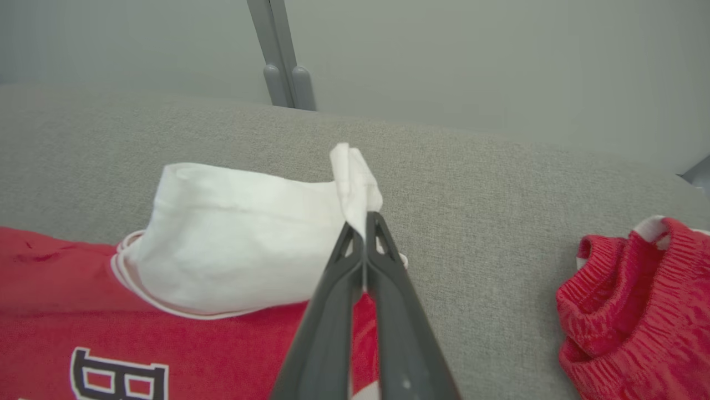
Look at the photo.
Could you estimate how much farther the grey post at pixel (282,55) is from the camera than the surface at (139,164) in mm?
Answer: 330 millimetres.
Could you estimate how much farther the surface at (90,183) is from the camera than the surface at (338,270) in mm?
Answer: 160 millimetres.
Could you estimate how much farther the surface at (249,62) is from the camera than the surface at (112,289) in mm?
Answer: 469 millimetres.
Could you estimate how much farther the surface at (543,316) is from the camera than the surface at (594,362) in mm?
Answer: 37 millimetres.
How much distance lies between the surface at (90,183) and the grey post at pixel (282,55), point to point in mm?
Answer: 459 millimetres.
